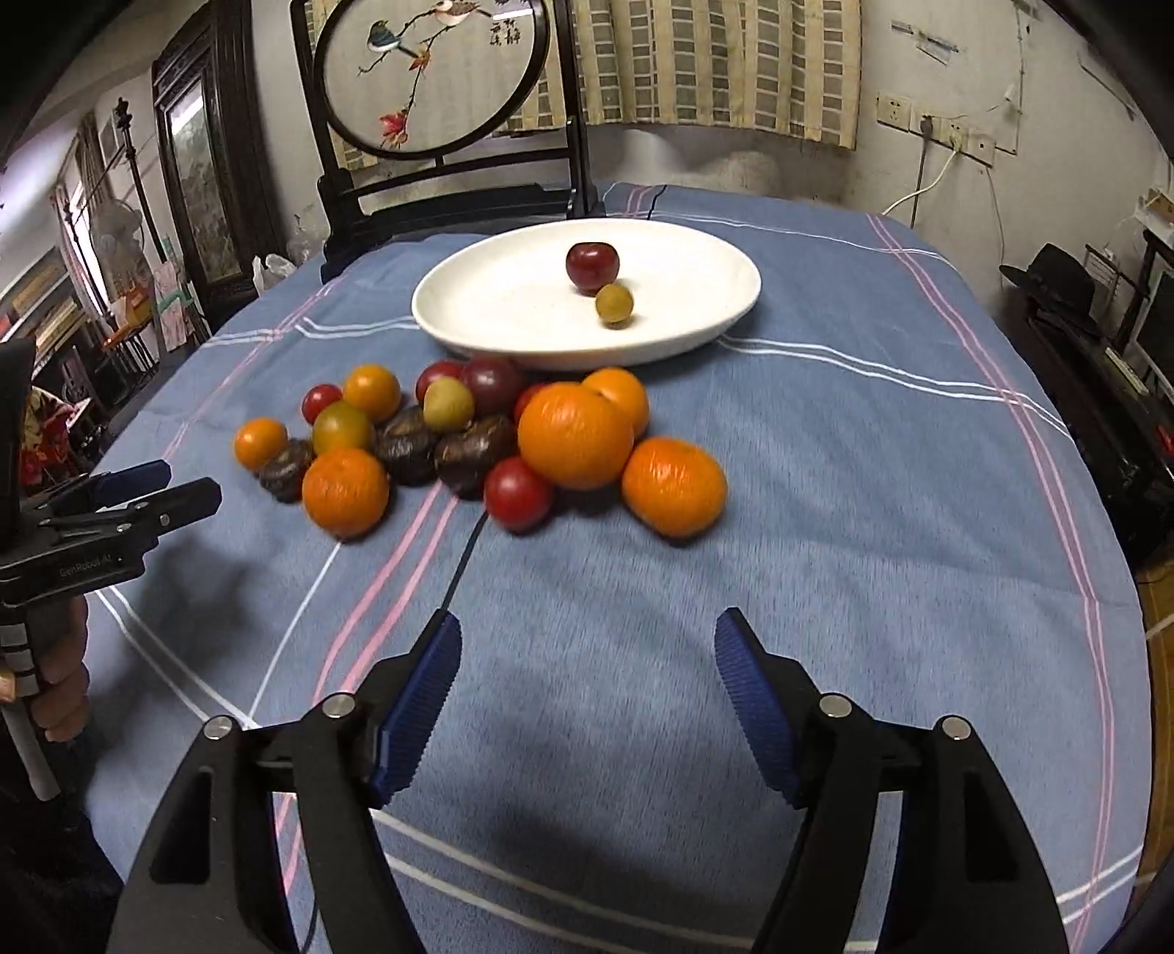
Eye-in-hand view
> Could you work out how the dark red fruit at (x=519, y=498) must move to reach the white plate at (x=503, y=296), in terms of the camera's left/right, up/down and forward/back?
Left by 1.6 inches, then up by 6.5 inches, then forward by 6.2 inches
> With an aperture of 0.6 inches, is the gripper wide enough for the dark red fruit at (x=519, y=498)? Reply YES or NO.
NO
